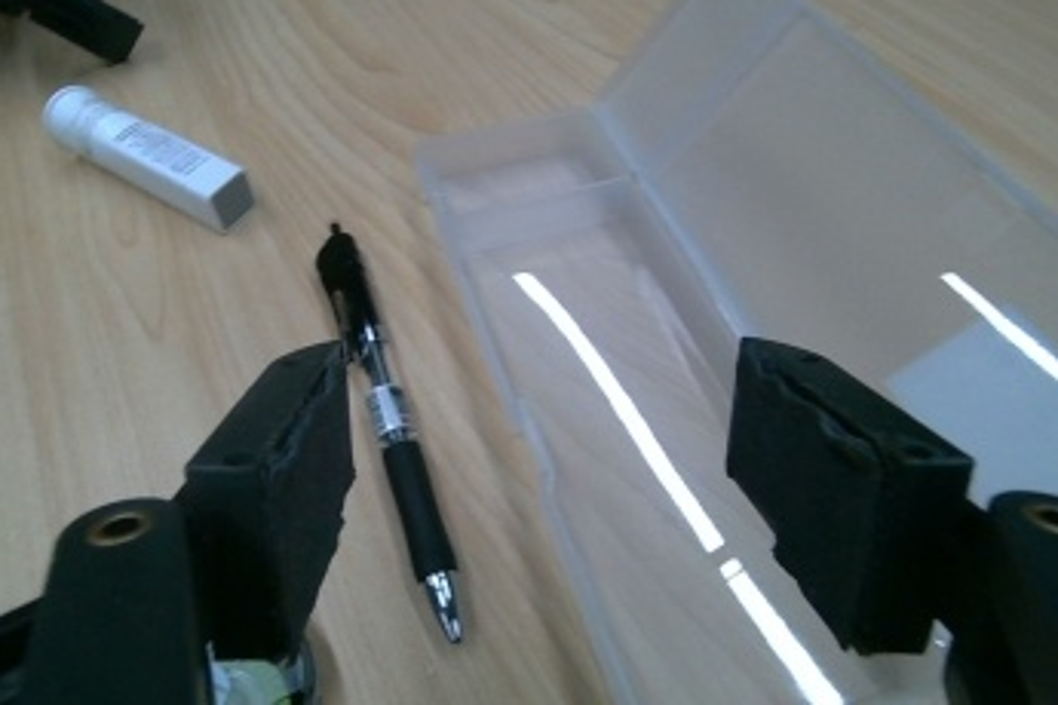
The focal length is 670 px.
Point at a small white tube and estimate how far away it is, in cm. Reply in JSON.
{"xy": [142, 151], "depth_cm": 24.4}
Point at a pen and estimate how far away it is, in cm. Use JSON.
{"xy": [341, 274], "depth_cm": 22.3}
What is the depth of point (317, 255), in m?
0.242
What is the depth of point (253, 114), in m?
0.290
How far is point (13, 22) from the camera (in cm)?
33.7
